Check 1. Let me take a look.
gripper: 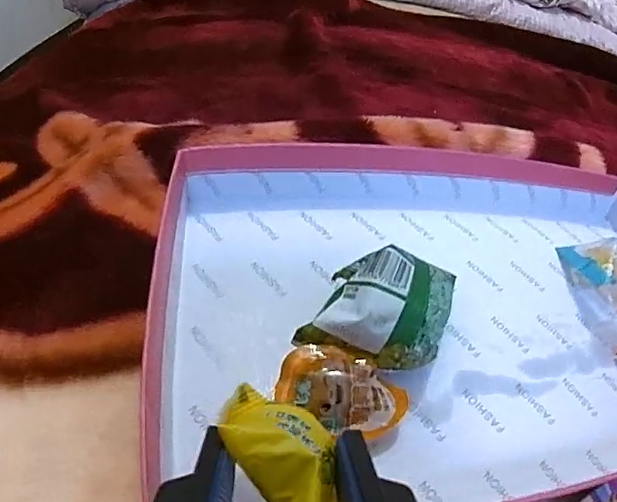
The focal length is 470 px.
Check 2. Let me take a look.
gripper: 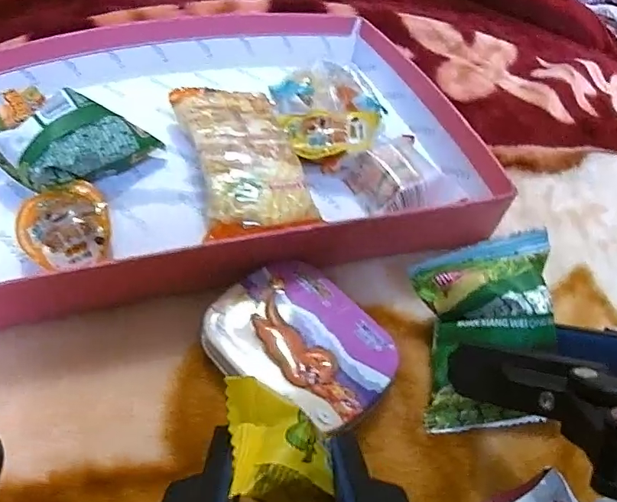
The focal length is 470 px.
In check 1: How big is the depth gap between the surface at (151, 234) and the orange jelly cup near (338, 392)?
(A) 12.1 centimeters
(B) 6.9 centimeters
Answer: B
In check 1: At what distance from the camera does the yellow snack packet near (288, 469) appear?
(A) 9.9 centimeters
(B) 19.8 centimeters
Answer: A
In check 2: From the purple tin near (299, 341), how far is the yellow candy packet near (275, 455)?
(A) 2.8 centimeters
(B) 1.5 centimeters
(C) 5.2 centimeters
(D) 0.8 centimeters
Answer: C
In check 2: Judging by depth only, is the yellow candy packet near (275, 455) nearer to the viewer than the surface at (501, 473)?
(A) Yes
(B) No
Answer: A
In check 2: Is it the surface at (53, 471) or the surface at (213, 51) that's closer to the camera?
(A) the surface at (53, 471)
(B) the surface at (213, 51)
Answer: A
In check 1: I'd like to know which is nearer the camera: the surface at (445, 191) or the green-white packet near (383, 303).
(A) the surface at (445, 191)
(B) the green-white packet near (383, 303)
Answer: B
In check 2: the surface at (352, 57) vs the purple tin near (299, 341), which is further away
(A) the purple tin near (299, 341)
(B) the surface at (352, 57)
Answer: B
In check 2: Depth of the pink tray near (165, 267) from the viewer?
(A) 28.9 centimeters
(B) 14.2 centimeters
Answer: B
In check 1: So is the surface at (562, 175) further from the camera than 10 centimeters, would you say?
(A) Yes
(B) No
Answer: A
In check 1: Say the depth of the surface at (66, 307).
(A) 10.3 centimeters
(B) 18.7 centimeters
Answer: B
